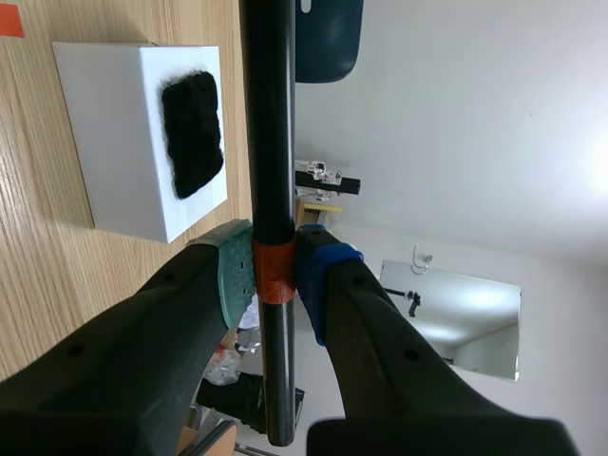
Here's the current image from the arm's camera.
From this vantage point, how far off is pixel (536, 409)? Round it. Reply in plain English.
Pixel (536, 409) lies at roughly 2.27 m from the camera.
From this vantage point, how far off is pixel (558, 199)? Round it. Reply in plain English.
Pixel (558, 199) lies at roughly 1.84 m from the camera.
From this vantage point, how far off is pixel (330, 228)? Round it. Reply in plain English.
Pixel (330, 228) lies at roughly 2.74 m from the camera.
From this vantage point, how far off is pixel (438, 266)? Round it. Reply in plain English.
Pixel (438, 266) lies at roughly 2.56 m from the camera.
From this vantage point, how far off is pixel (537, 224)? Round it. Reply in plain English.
Pixel (537, 224) lies at roughly 2.07 m from the camera.
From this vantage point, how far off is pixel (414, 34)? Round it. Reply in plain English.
Pixel (414, 34) lies at roughly 1.30 m from the camera.
